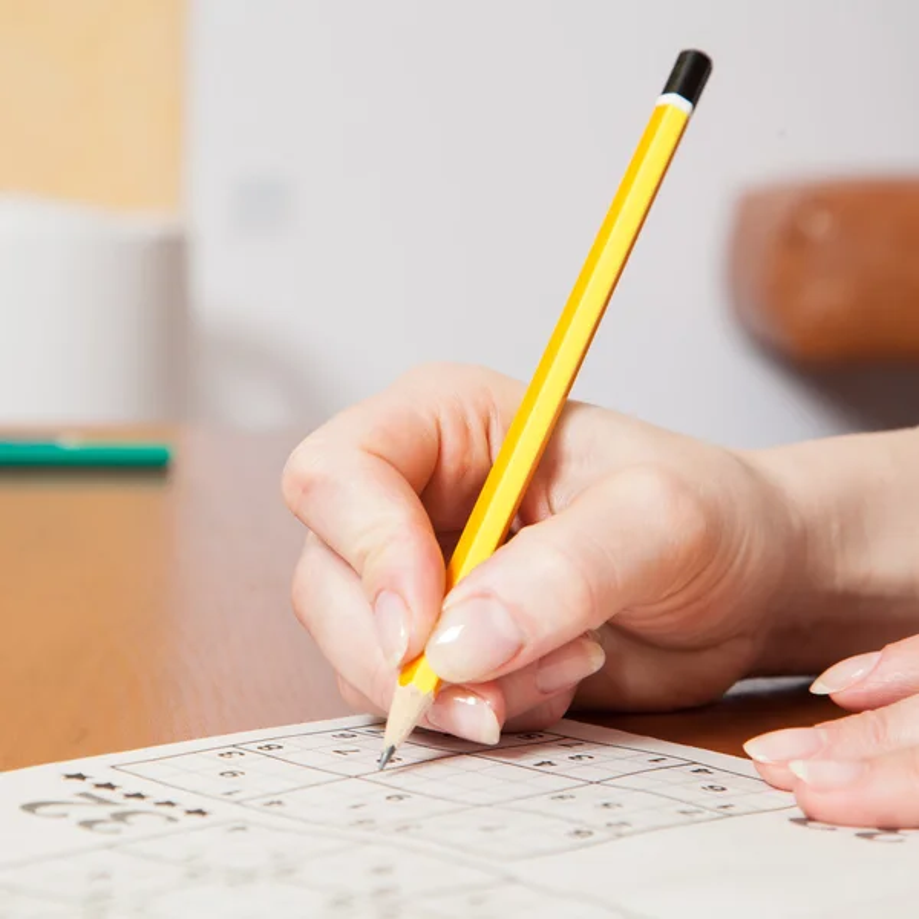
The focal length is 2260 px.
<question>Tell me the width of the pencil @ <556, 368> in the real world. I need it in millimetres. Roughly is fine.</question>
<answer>About 7 mm.</answer>
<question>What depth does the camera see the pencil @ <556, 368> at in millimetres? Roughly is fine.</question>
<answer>About 455 mm.</answer>
